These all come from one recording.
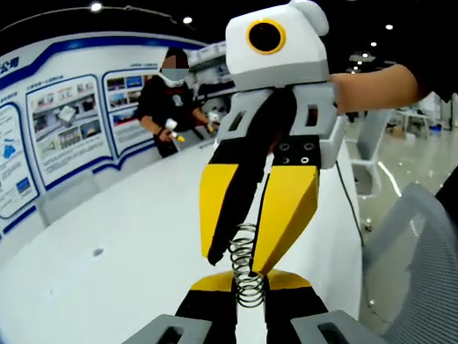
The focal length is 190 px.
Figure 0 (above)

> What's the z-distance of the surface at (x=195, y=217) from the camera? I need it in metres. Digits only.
0.506
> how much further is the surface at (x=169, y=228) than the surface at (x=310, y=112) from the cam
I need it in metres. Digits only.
0.366
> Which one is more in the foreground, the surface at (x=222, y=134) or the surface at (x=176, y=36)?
surface at (x=222, y=134)
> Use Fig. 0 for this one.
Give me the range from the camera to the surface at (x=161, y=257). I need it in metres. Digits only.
0.367
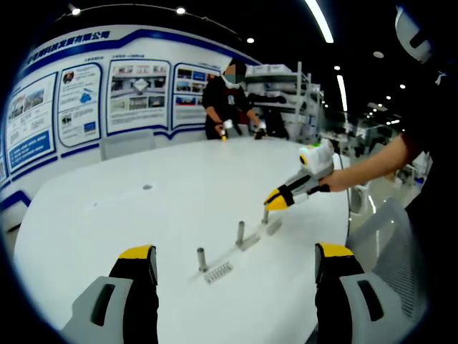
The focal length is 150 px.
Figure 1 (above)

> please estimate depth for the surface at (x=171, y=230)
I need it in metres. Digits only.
0.316
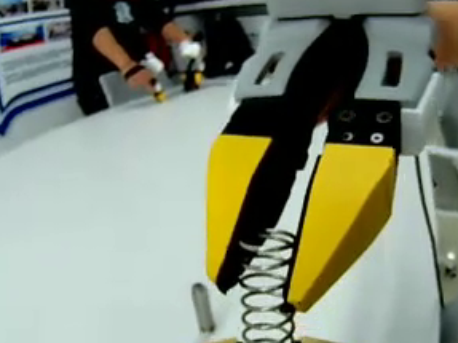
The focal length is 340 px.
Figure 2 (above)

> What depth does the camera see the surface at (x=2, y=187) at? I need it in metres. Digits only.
0.682
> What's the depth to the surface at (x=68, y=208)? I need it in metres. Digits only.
0.565
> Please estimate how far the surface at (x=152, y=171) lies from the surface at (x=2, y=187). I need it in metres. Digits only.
0.391
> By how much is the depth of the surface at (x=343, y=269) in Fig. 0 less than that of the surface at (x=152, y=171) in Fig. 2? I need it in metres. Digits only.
0.440
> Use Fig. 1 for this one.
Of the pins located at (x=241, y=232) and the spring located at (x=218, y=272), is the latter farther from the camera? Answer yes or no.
no
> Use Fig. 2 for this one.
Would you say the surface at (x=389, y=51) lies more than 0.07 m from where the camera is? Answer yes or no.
yes
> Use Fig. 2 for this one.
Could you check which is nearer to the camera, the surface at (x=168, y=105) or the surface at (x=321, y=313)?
surface at (x=321, y=313)
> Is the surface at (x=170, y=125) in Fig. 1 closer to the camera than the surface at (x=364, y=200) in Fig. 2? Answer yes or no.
no
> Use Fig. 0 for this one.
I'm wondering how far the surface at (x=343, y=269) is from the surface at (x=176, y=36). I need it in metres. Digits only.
3.640
